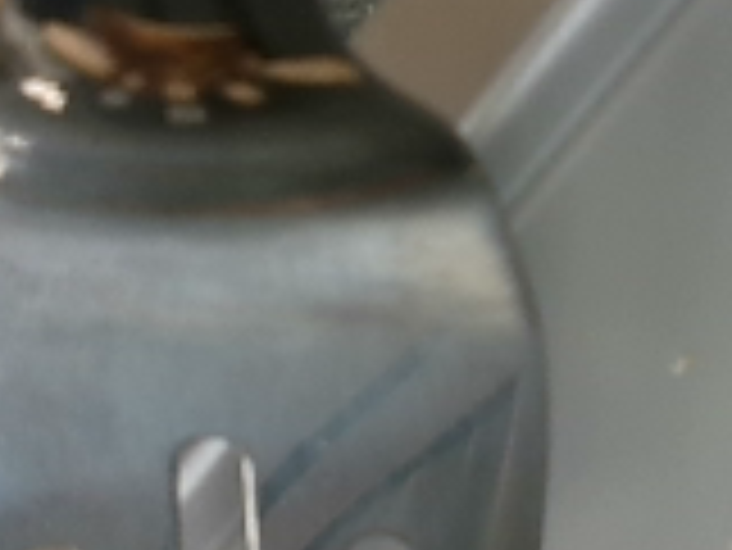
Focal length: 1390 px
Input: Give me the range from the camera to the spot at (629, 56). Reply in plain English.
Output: Close to 13.3 cm.
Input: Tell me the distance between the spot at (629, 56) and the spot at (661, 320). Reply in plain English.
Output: Close to 3.1 cm.
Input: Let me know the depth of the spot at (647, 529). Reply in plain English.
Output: 16.1 cm from the camera.
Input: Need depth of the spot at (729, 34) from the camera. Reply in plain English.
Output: About 13.4 cm.
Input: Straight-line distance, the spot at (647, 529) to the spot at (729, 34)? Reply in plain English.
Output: roughly 6.0 cm
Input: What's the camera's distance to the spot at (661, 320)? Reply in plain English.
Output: It's 14.8 cm away.
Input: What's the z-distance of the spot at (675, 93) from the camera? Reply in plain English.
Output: Around 13.5 cm.
